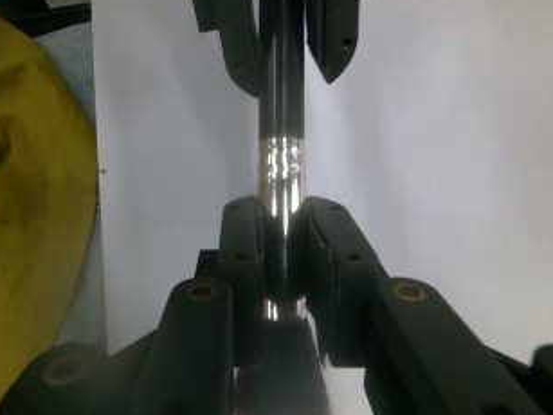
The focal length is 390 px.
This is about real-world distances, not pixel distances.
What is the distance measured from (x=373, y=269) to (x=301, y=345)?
0.079 feet

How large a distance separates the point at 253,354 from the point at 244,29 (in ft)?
0.247

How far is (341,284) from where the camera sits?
0.237 ft

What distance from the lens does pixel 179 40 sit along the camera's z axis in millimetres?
172

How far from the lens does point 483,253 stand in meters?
0.158

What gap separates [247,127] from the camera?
16.6 cm

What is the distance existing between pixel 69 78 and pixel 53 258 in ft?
0.424

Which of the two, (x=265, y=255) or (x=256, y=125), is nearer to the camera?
(x=265, y=255)

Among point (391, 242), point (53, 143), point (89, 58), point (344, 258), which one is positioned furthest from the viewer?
point (89, 58)

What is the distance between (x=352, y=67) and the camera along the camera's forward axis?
168 mm

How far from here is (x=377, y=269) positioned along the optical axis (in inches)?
2.91

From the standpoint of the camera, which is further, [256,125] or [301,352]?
[256,125]

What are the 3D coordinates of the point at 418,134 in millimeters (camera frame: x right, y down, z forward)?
(58, -30, 164)

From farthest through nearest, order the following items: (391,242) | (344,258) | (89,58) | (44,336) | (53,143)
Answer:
(89,58)
(53,143)
(44,336)
(391,242)
(344,258)

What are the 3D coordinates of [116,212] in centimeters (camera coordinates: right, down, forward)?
(-6.9, 0.2, 16.4)

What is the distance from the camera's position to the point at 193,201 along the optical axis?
0.536 ft

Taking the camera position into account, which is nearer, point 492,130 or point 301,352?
point 301,352

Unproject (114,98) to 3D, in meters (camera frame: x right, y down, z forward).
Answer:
(-0.073, -0.049, 0.170)

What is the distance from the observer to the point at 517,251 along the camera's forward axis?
6.19 inches

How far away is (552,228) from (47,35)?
13.88 inches

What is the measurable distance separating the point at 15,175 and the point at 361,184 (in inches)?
7.78

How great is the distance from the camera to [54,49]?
0.280 metres

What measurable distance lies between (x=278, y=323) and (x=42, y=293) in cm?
17.8
